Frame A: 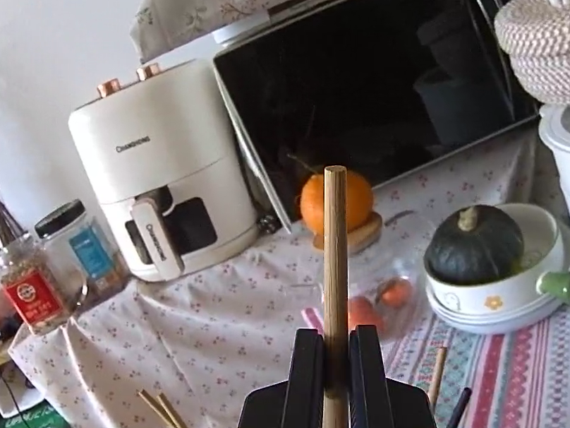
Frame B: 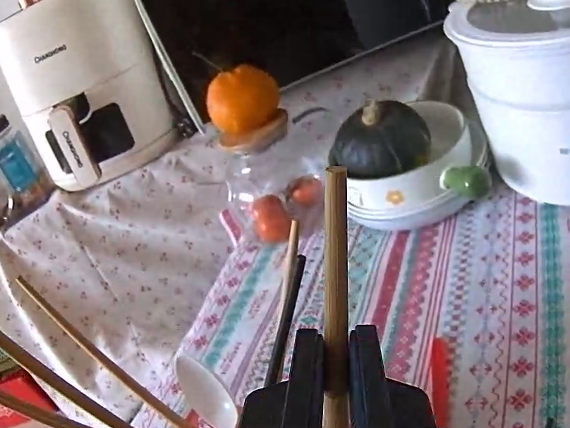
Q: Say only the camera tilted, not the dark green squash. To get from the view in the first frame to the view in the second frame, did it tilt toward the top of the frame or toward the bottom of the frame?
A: toward the bottom of the frame
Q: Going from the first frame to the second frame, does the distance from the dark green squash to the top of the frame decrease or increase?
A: decrease
